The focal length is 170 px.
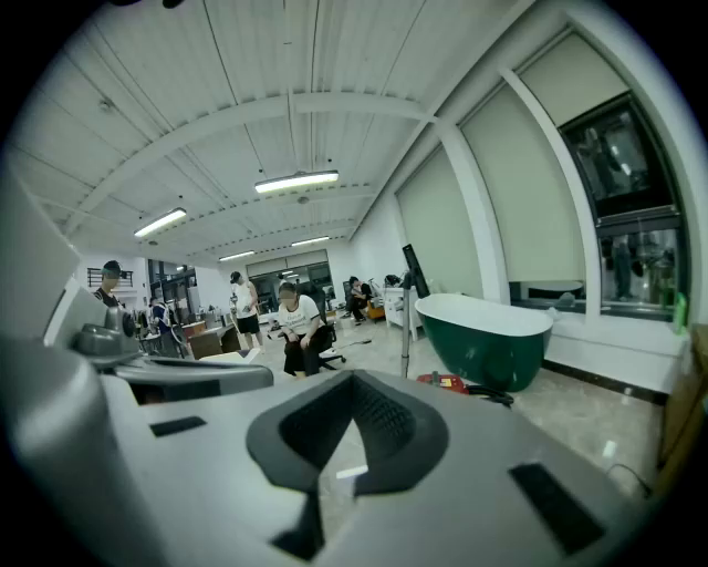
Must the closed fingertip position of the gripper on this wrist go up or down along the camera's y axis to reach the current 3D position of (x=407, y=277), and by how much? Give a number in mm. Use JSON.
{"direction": "up", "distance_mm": 89}

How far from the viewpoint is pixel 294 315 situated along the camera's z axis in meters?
1.721

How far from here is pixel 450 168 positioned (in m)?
1.687

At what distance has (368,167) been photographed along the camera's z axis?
2536 mm

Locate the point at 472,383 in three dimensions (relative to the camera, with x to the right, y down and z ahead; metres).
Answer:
(1.002, 0.835, 1.128)

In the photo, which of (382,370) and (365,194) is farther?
(365,194)

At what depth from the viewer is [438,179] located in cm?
193.5

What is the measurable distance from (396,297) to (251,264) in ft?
13.706

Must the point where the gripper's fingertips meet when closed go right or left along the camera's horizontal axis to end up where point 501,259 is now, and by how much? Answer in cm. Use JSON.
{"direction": "right", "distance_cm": 147.9}

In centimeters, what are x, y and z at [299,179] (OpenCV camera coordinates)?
(-76.6, -144.7, 199.7)

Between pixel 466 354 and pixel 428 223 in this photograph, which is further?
pixel 428 223

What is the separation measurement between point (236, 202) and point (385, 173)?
9.073 feet

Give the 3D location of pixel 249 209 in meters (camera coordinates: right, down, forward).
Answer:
(-2.016, -1.447, 2.710)

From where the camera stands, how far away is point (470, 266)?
180.3 centimetres

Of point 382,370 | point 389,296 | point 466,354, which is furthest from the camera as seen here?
point 389,296

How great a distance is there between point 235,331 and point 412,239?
3594 millimetres

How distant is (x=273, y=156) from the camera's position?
1784mm

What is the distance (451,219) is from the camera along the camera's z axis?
1926mm

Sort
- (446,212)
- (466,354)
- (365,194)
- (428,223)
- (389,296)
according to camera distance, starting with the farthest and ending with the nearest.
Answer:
1. (365,194)
2. (389,296)
3. (428,223)
4. (446,212)
5. (466,354)

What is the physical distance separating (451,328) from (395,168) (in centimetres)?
274.2

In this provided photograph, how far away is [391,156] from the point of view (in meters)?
2.284

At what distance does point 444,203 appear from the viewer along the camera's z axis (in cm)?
197.4

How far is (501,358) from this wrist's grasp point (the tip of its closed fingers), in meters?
1.353

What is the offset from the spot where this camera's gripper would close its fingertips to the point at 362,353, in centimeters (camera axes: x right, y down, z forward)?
(10.5, 90.4, 214.3)

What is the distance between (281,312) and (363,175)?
2.726 meters

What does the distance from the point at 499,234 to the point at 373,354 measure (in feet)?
6.780

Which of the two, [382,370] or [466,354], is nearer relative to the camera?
[466,354]
